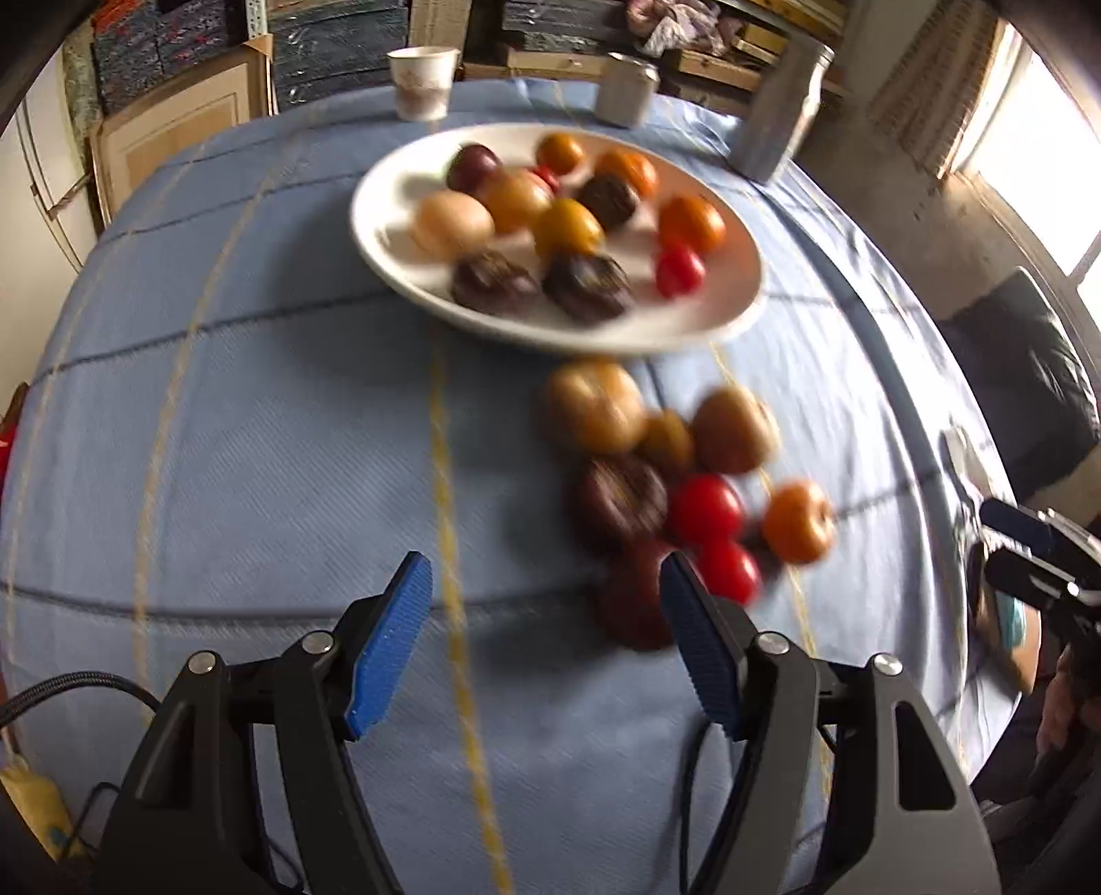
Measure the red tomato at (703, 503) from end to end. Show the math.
Real size ≈ 2.7 cm
Edge pixels: (698, 473), (710, 541)
Size in pixels = √((710 − 698)² + (541 − 473)²) = 69 px
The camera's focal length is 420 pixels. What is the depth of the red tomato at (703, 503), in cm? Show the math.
Distance from the camera = focal length × real size / size in pixels = 420 × 2.7 / 69 = 16.4 cm
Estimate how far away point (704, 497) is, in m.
0.157
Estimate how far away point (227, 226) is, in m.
0.226
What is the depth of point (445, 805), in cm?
11.4
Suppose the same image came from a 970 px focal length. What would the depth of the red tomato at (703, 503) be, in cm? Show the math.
Distance from the camera = focal length × real size / size in pixels = 970 × 2.7 / 69 = 38.0 cm
